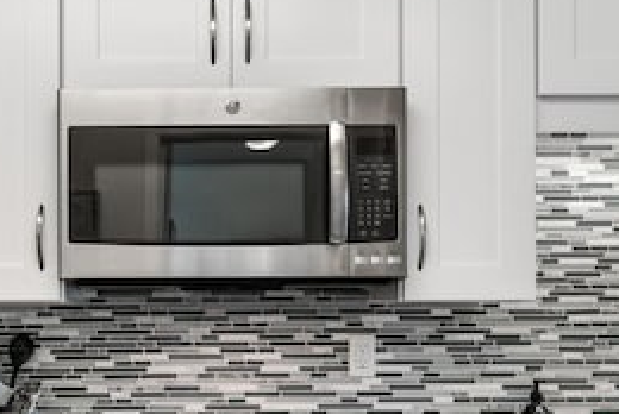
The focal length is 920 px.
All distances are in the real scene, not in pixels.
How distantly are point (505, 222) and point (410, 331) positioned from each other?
452mm

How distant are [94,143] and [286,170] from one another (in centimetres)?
43

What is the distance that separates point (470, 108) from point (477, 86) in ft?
0.17

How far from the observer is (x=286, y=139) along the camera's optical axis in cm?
204

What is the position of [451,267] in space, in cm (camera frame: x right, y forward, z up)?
(31, 213, -14)

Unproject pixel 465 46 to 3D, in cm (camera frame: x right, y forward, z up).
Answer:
(34, 217, 36)

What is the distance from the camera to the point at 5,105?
203cm

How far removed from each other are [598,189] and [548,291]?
0.96ft

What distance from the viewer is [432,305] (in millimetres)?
2451

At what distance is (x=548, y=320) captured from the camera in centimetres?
248

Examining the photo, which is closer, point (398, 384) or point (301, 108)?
point (301, 108)

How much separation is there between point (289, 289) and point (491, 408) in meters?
0.61

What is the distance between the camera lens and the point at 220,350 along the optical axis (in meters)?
2.39

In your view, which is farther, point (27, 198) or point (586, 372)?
point (586, 372)

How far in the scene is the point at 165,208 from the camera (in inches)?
79.0

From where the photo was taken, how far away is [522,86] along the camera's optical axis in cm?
217

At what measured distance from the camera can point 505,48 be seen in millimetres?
2174

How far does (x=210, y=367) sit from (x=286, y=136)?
70 cm

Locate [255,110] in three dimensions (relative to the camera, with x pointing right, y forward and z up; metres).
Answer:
(-0.12, 2.04, 0.21)

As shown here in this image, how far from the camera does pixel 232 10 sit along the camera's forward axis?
2.11 m
